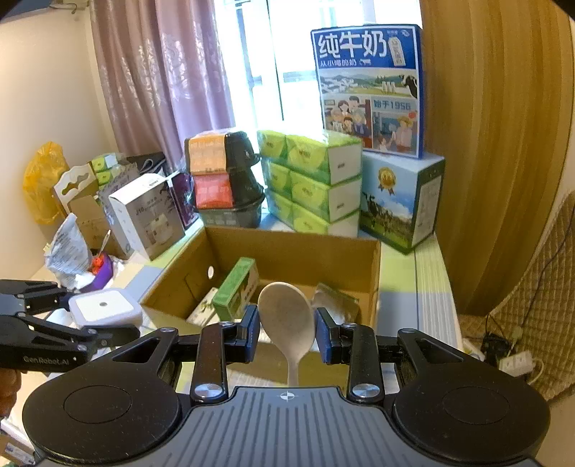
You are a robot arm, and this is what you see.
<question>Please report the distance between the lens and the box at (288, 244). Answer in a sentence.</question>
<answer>The box at (288, 244) appears at a camera distance of 18.9 inches.</answer>
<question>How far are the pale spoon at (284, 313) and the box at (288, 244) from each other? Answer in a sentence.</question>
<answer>The box at (288, 244) lies at a distance from the pale spoon at (284, 313) of about 13.9 inches.</answer>
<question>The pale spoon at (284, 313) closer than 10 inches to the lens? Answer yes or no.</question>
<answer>Yes.</answer>
